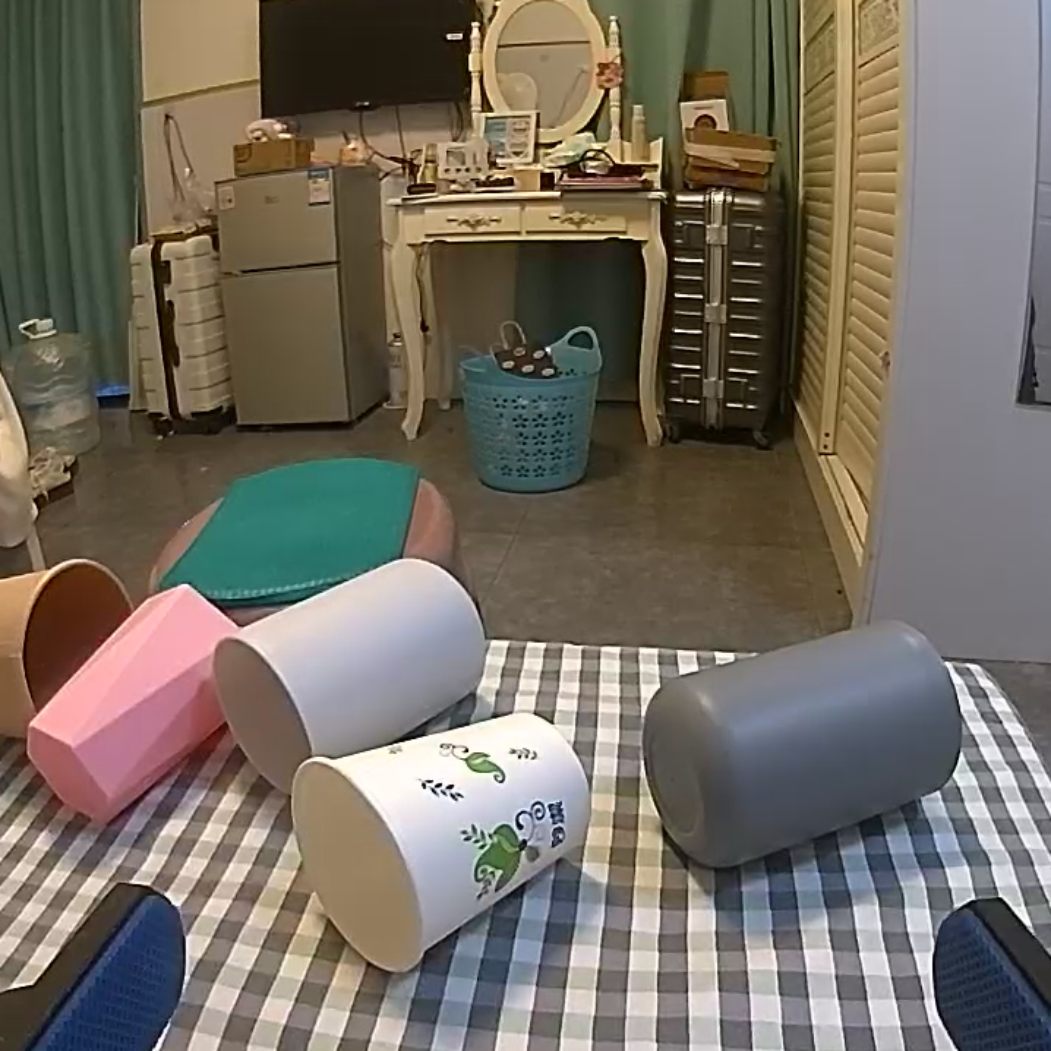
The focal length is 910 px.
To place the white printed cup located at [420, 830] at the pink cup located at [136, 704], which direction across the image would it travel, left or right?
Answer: Left.
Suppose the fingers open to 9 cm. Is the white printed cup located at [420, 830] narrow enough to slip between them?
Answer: Yes.
